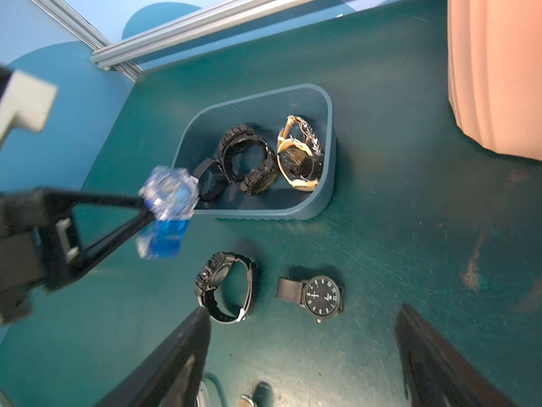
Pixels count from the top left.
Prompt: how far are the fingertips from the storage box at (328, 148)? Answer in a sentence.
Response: That's about 0.184 metres.

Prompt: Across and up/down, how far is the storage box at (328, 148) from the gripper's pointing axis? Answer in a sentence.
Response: Shift 0.033 metres right and 0.020 metres up.

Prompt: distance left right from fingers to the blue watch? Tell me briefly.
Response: Maybe 0.112 metres left.

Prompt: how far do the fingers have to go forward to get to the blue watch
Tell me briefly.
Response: 0.112 metres ahead.

